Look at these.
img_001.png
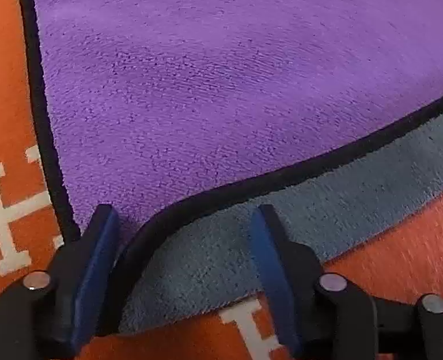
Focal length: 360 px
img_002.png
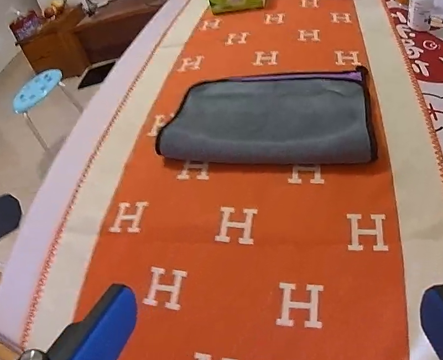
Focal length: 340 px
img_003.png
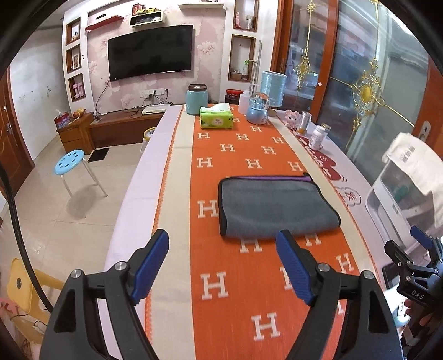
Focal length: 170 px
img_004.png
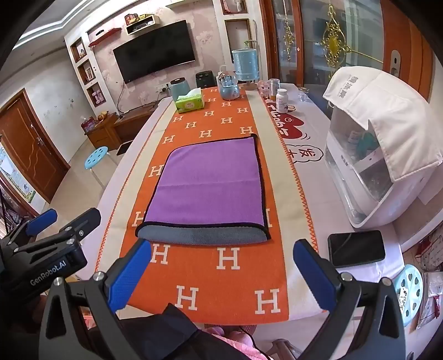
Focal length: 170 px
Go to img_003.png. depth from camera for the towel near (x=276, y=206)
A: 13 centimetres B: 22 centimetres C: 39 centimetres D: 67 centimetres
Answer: C
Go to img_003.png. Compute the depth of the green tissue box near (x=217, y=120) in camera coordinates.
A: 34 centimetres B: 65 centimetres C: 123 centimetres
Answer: B
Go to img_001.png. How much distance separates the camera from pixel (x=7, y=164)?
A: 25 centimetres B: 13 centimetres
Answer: B
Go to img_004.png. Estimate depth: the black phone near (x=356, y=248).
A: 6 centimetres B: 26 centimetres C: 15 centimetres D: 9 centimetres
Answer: B
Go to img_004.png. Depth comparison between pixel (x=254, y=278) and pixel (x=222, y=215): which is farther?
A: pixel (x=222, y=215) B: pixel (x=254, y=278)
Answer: A
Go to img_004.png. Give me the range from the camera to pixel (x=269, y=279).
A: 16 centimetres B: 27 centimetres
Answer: B
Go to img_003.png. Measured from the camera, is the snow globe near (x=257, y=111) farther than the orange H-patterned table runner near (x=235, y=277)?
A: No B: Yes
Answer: B
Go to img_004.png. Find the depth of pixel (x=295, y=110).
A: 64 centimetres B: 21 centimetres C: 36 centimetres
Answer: A
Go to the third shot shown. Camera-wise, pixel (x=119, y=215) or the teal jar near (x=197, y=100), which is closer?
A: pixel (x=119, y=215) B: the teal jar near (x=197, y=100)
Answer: A
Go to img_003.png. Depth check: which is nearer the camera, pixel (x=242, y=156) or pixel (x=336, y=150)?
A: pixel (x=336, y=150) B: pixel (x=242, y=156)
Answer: B
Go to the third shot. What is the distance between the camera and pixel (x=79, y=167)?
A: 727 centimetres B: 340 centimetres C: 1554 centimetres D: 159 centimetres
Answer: D
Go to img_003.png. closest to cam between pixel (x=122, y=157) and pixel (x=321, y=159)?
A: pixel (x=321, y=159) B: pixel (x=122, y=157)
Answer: A
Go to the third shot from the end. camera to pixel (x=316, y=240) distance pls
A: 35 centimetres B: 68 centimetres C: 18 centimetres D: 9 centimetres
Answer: A
